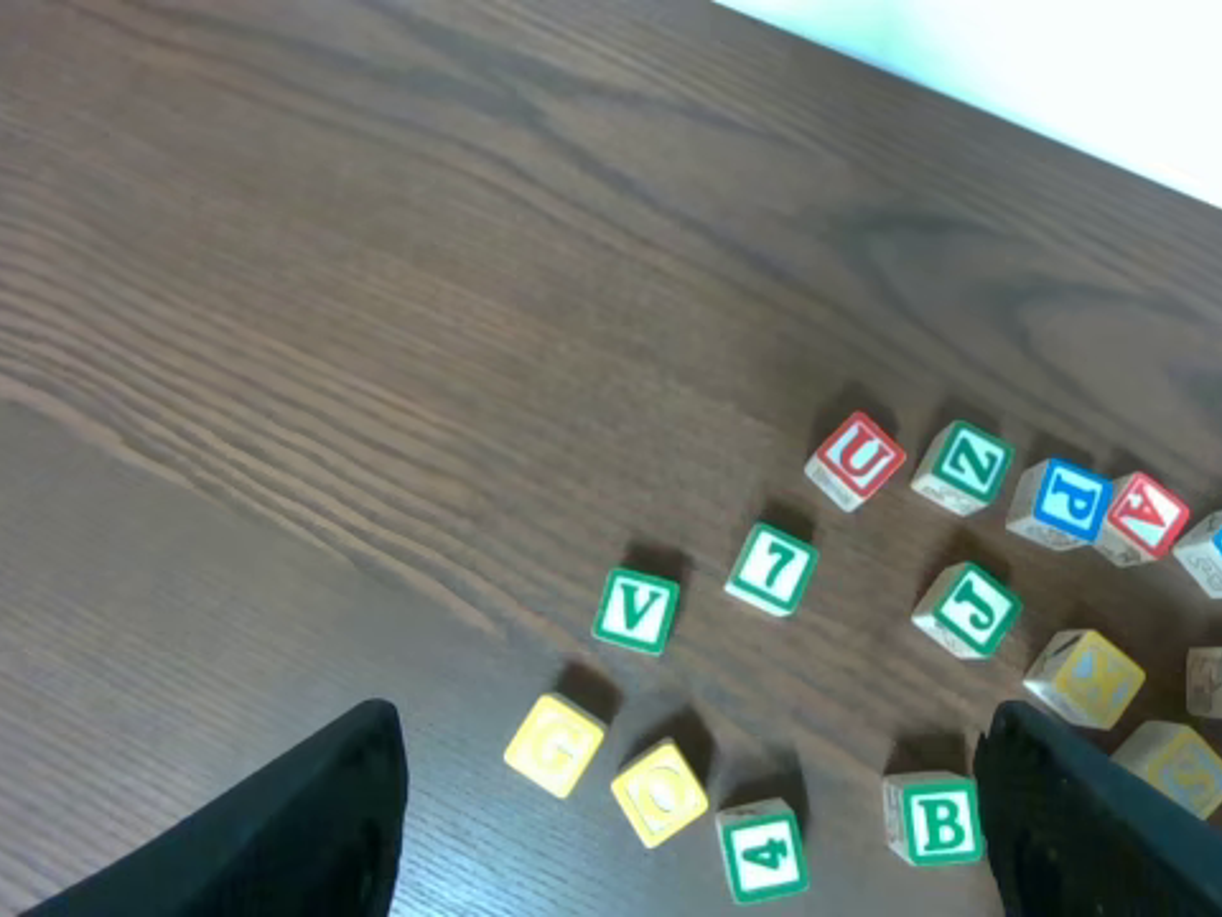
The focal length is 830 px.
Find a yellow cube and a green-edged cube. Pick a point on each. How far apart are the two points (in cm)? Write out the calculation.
Yellow cube: at (553, 747), depth: about 33.0 cm
Green-edged cube: at (772, 571), depth: about 34.9 cm
Gap across the image: about 11.2 cm
Depth gap = 34.9 - 33.0 = 1.9 cm
Distance = sqrt(gap across the image^2 + depth gap^2) = sqrt(11.2^2 + 1.9^2) = 11.4 cm
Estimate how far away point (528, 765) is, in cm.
32.8
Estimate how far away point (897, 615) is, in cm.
37.7
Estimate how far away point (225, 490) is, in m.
0.38
